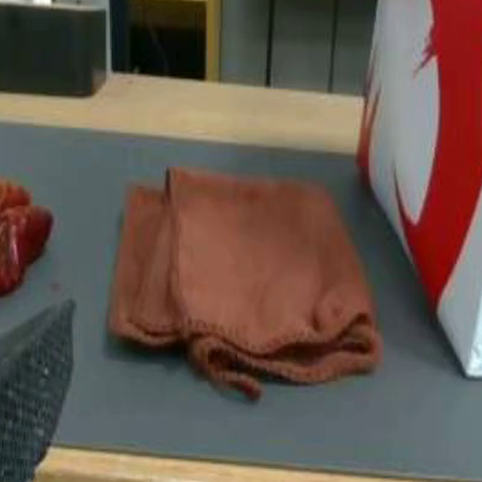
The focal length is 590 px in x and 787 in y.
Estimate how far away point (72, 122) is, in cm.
62.6
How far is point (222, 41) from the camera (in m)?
2.806
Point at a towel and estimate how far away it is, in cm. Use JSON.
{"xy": [240, 270], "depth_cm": 35.3}
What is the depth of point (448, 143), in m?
0.333
